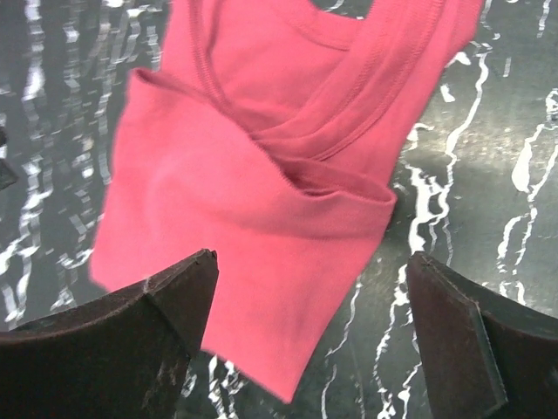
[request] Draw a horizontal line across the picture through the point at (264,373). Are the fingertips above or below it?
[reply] Above
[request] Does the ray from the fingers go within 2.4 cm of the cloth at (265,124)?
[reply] Nope
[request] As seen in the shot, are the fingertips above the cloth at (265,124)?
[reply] Nope
